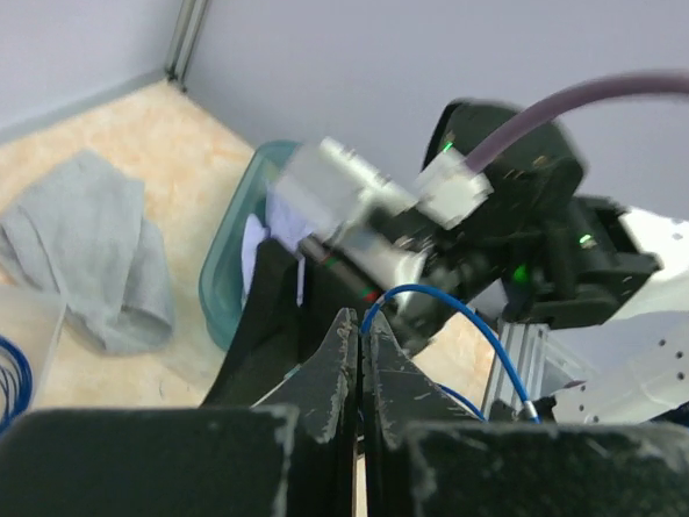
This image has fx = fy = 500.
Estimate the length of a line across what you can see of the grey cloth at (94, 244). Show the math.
True span ≈ 21.7 cm
Endpoints: (26, 189), (173, 307)
Span in pixels = √((173 − 26)² + (307 − 189)²) = 189 px
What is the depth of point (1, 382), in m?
0.444
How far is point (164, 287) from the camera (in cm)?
55.1
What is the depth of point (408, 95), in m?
0.775
